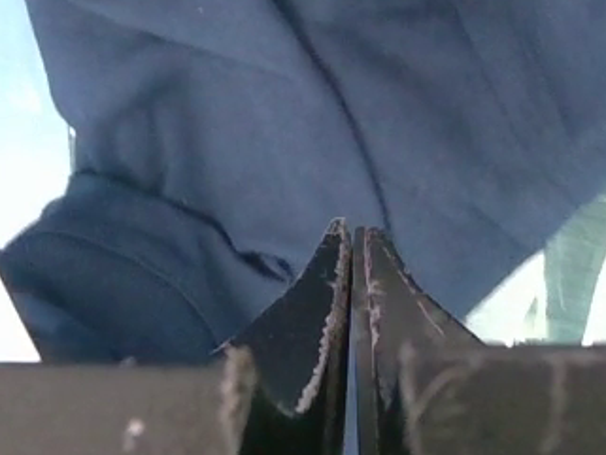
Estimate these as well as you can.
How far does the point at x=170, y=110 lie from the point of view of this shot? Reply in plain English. 19.3 cm, roughly.
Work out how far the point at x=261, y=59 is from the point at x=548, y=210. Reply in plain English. 7.5 cm or so.
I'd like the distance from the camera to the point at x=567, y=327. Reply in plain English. About 19.3 cm.
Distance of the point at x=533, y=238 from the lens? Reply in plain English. Its depth is about 17.5 cm.
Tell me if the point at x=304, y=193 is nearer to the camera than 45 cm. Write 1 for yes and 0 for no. 1
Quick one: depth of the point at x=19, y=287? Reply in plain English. Looks like 18.7 cm.
